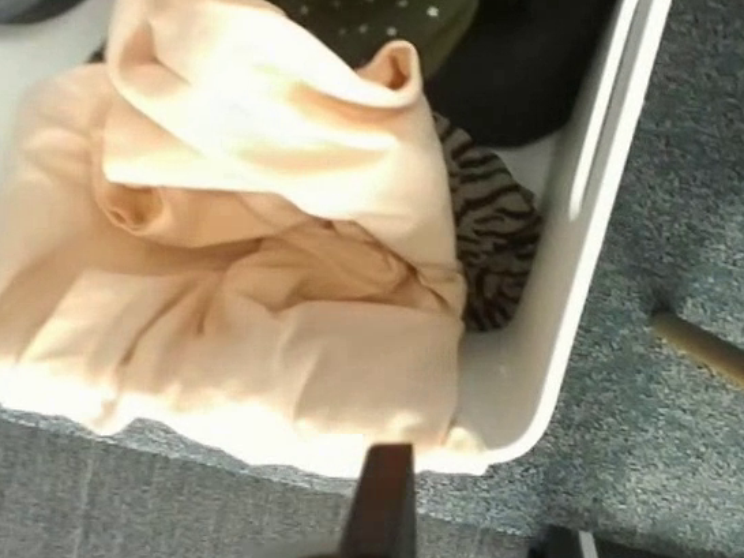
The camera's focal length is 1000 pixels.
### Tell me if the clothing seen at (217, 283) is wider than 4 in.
Yes.

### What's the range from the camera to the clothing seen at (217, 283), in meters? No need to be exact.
0.44 m.

